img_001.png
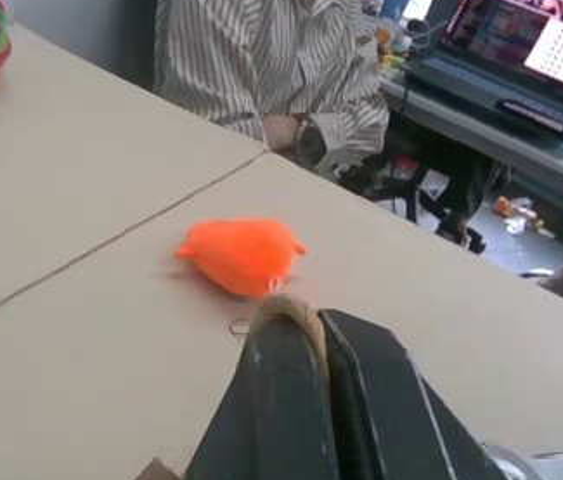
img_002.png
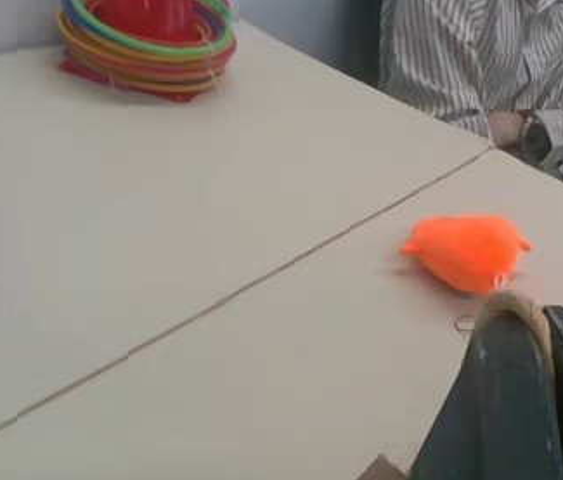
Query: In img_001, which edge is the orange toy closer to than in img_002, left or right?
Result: left
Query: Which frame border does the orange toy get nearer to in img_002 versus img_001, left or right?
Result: right
